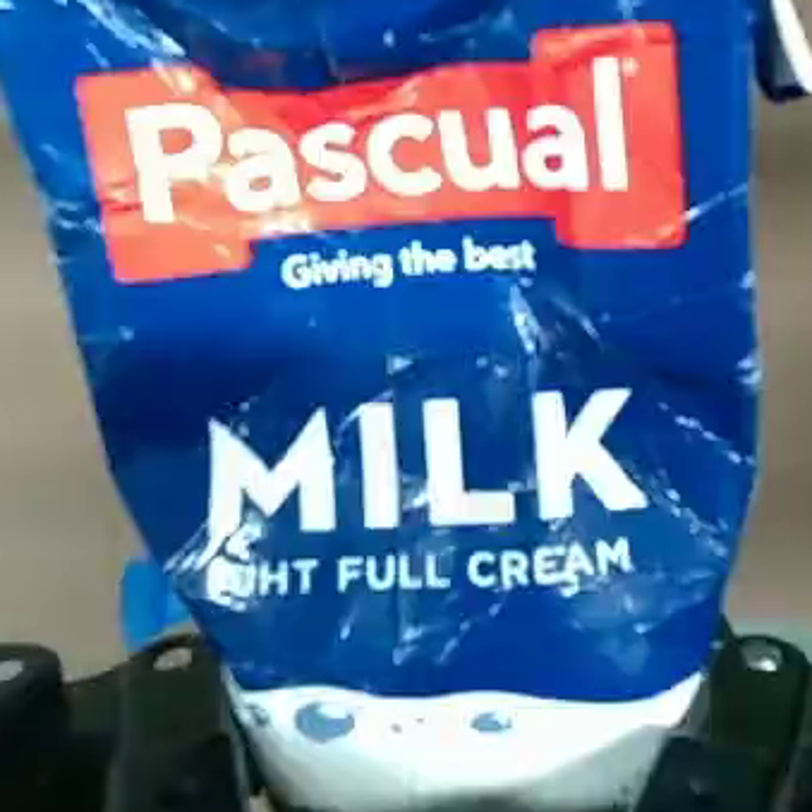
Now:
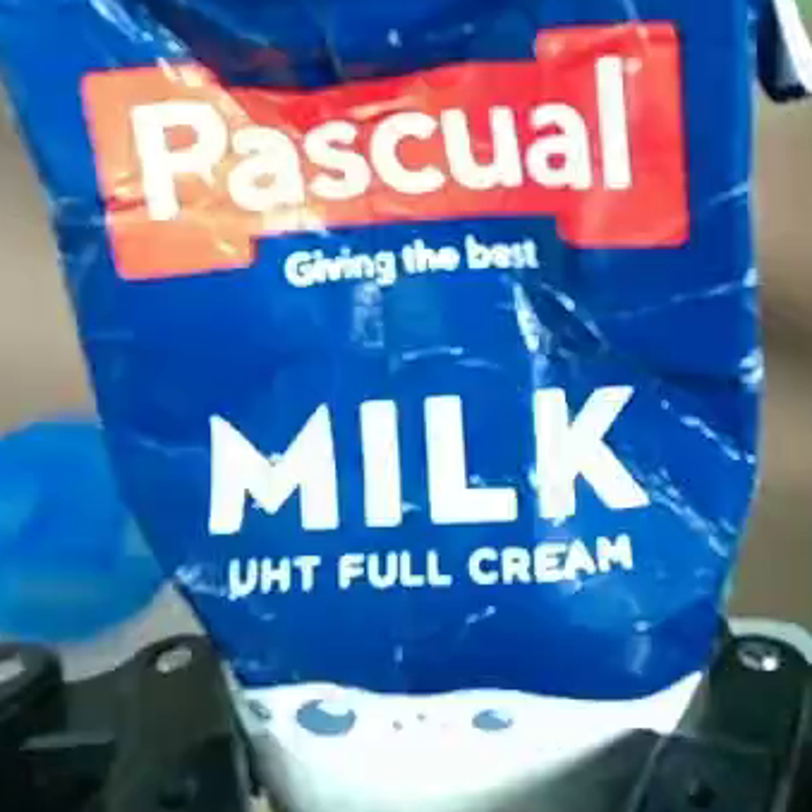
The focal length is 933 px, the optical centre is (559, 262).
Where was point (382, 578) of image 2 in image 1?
moved
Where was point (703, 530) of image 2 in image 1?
moved
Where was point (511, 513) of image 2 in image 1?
moved
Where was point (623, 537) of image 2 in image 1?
moved
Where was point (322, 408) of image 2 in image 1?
moved
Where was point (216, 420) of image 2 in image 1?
moved
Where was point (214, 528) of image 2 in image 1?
moved
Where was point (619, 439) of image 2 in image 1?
moved
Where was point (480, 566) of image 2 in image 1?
moved
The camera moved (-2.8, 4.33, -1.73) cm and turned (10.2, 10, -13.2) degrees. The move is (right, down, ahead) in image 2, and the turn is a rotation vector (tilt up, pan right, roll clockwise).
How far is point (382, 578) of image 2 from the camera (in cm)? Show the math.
In image 1: it moved, so can't triangulate
Estimated depth ≈ 8.2 cm
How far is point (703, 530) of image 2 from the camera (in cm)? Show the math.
In image 1: it moved, so can't triangulate
Estimated depth ≈ 8.2 cm
